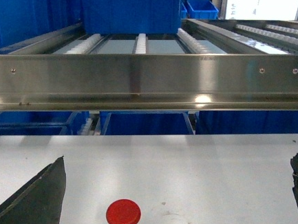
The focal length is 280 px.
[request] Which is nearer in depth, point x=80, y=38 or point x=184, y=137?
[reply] Looks like point x=184, y=137.
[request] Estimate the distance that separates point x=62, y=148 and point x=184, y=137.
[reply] About 9.1 in apart.
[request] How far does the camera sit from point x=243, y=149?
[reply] Around 20.3 in.
